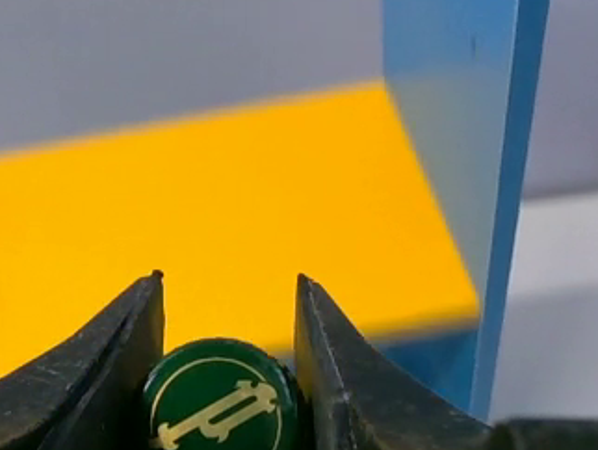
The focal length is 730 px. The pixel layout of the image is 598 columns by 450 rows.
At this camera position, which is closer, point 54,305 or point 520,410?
point 54,305

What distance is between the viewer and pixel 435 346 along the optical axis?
1.633 feet

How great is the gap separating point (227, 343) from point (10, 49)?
58.0cm

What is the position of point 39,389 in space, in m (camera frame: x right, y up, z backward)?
(-0.031, -0.020, -0.087)

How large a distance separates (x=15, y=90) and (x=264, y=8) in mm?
238

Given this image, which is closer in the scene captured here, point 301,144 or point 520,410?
point 301,144

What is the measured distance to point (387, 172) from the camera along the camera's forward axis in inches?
17.27

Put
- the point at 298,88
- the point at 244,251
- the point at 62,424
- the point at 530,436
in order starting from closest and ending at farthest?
the point at 530,436 → the point at 62,424 → the point at 244,251 → the point at 298,88

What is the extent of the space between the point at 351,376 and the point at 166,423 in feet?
0.10

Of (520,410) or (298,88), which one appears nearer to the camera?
(520,410)

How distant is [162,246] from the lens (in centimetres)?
41.5

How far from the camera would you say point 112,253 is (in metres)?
0.42

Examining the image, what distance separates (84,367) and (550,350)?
2.058 ft

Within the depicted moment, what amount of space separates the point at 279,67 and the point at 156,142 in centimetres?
20.7

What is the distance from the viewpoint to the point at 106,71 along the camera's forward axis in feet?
2.09

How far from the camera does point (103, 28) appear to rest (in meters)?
0.61

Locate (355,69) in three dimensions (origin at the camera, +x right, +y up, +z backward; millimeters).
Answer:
(50, 140, -660)

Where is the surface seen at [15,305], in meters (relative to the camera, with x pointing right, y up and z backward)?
(-0.157, -0.045, -0.396)

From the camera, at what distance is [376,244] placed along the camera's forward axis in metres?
0.40

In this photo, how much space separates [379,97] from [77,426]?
42.9cm

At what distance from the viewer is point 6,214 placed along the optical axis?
449 millimetres

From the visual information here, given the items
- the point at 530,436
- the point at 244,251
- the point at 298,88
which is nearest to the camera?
the point at 530,436

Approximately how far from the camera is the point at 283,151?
1.510 ft
